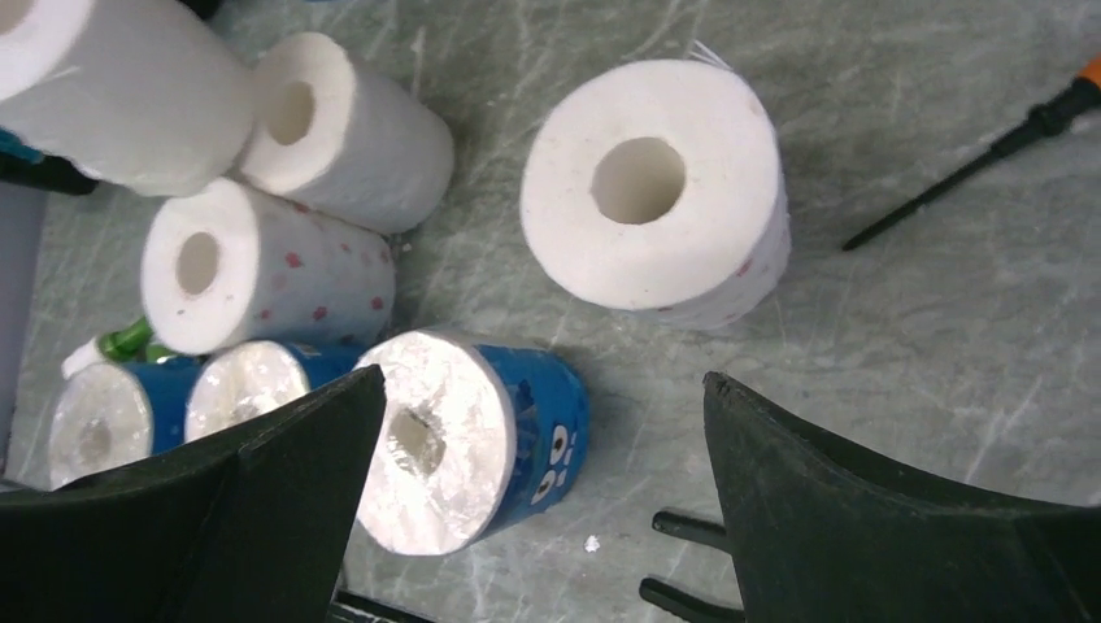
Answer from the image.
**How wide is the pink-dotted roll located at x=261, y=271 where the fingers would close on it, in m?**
That'd be about 0.086 m.

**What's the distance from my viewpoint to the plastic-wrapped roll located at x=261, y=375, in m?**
Depth: 0.324 m.

